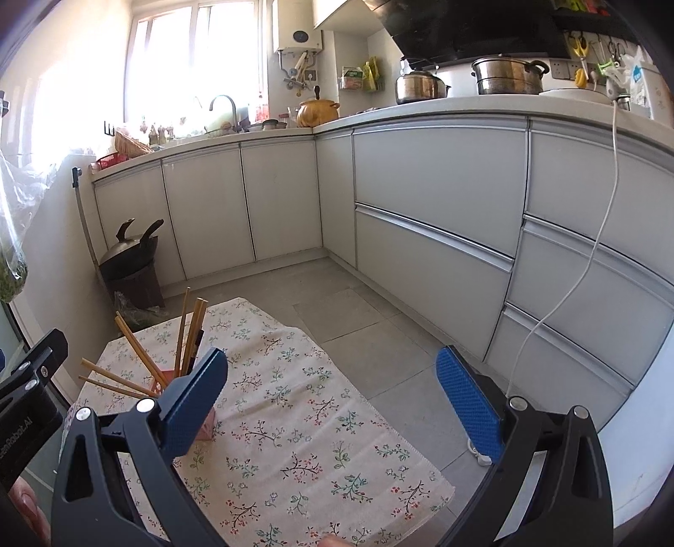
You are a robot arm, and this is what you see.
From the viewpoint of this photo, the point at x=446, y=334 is 76.8 centimeters away.
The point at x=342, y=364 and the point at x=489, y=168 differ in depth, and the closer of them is the point at x=489, y=168.
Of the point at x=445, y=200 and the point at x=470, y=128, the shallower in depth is the point at x=470, y=128.
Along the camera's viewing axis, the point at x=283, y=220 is 136.6 centimeters out.
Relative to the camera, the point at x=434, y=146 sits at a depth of 60.6 centimeters.
